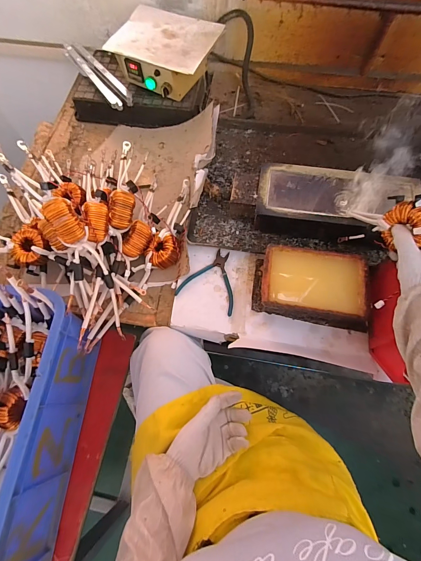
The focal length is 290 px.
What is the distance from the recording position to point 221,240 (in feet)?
2.182

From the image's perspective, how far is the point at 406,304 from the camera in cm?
43.2

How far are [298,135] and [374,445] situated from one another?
3.813 ft

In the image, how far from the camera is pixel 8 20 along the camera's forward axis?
2.867 feet

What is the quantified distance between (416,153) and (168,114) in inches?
26.02

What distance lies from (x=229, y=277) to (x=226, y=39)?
2.315ft

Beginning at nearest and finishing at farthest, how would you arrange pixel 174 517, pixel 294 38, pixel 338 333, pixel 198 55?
1. pixel 174 517
2. pixel 338 333
3. pixel 198 55
4. pixel 294 38

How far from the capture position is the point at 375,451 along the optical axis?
111.0 cm

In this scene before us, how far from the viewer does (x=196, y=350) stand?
1.897 ft

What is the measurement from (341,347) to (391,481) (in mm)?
885

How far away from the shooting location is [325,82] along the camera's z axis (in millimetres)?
864

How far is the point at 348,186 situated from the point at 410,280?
0.255 m

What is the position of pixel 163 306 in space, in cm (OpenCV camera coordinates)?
(-10.3, 5.6, 63.3)

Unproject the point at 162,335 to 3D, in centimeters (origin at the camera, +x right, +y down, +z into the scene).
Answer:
(-9.4, 10.7, 56.7)

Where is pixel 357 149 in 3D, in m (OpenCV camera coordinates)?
(0.385, -0.343, 0.749)

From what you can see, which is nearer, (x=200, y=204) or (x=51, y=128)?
(x=200, y=204)

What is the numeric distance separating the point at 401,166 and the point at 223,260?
41.2 cm

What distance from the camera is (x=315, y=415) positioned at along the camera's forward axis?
1174mm

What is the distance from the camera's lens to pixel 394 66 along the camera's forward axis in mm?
809

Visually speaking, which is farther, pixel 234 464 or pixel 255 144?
pixel 255 144

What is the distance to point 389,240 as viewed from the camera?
0.493 m

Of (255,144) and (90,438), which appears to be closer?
(90,438)

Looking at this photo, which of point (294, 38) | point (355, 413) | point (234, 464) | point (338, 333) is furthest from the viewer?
point (355, 413)
